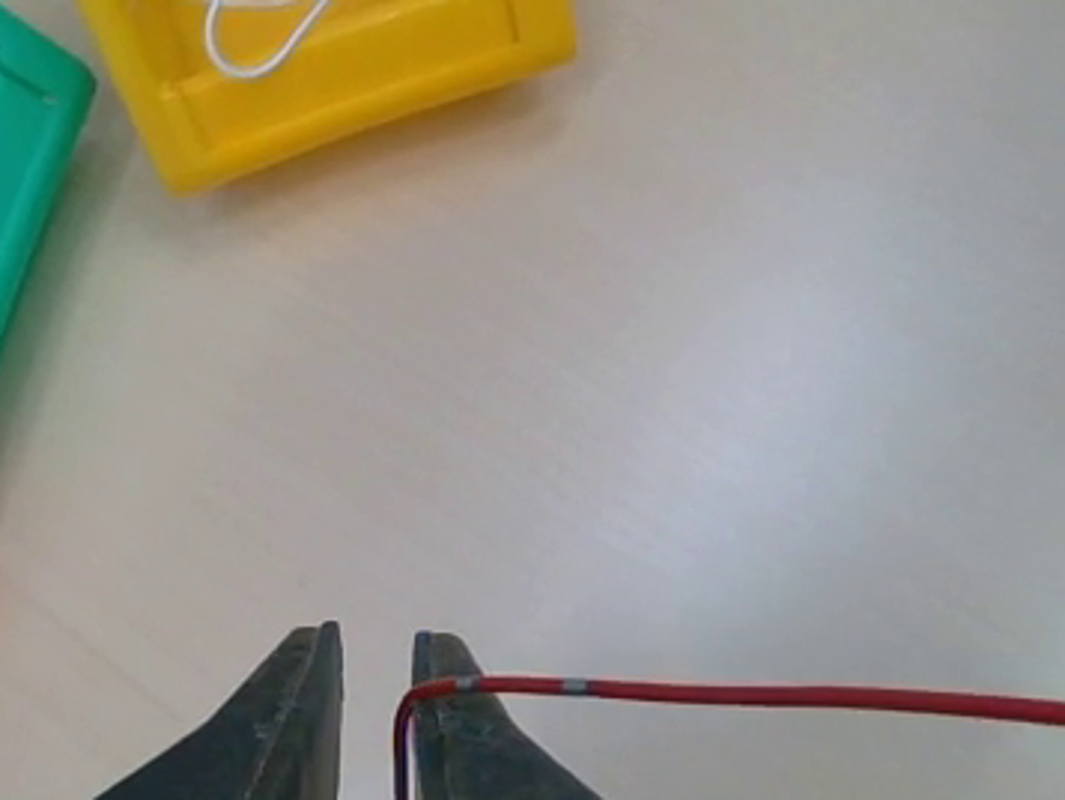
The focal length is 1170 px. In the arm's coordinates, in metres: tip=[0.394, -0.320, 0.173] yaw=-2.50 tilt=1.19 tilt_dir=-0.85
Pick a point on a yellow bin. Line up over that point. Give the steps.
Yellow bin: at (478, 16)
Where the gripper would land: (506, 761)
Error right in the picture ≈ 0.002 m
Error up in the picture ≈ 0.185 m
Picture right, in the arm's axes = (cos(yaw), sin(yaw)) = (cos(-2.50), sin(-2.50)) = (-0.801, -0.598)
Picture up, in the arm's axes = (-sin(yaw), cos(yaw)) = (0.598, -0.801)
Move = error right * picture right + error up * picture up = 0.002 * (-0.801, -0.598) + 0.185 * (0.598, -0.801) = (0.109, -0.149) m
New position = tip + move = (0.394, -0.320) + (0.109, -0.149) = (0.503, -0.469) m
Length of the move = sqrt(0.109^2 + (-0.149)^2) = 0.185 m
Already lined up (within 0.02 m)? 0.185 >= 0.02, so no
